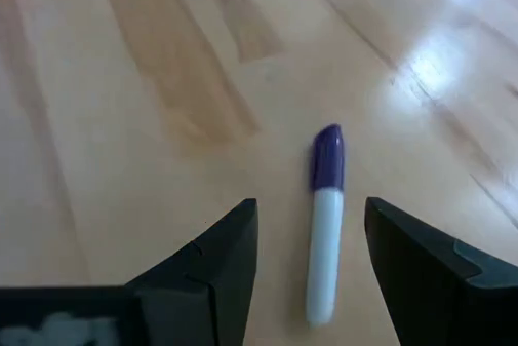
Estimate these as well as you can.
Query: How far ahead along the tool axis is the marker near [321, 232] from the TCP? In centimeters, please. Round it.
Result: Roughly 2 cm.
